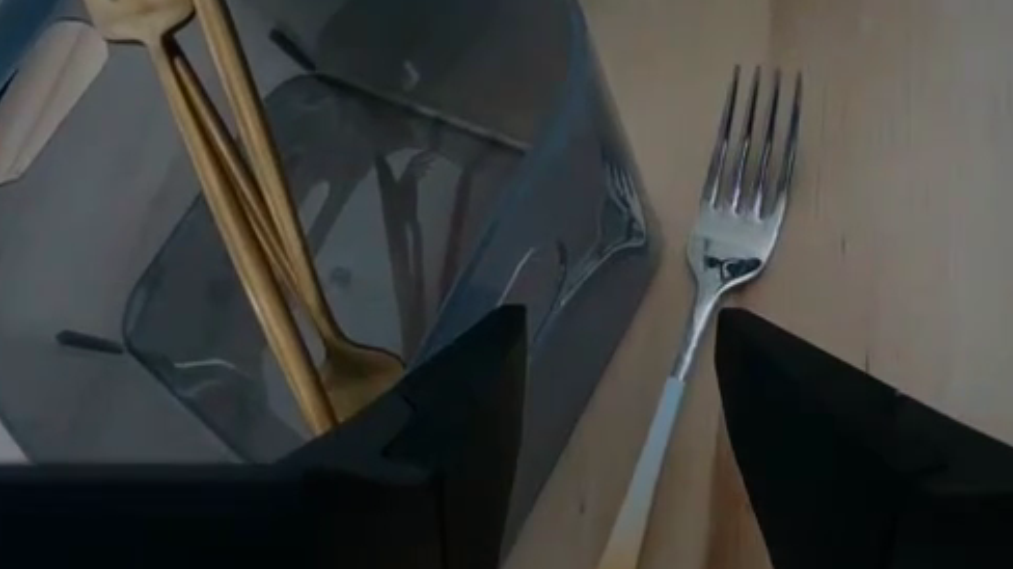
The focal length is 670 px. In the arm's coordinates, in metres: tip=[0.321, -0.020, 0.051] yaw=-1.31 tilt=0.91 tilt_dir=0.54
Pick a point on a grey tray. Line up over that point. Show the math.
Grey tray: pixel (422, 119)
Going straight down, the gripper lands at: (697, 419)
Error right in the picture ~ -0.081 m
Error up in the picture ~ 0.104 m
Picture right, in the arm's axes = (cos(yaw), sin(yaw)) = (cos(-1.31), sin(-1.31)) = (0.258, -0.966)
Picture up, in the arm's axes = (-sin(yaw), cos(yaw)) = (0.966, 0.258)
Move = error right * picture right + error up * picture up = -0.081 * (0.258, -0.966) + 0.104 * (0.966, 0.258) = (0.080, 0.105) m
New position = tip + move = (0.321, -0.020) + (0.080, 0.105) = (0.401, 0.085) m
Length of the move = sqrt(0.080**2 + 0.105**2) = 0.132 m
Already lined up (within 0.02 m)? 0.132 >= 0.02, so no
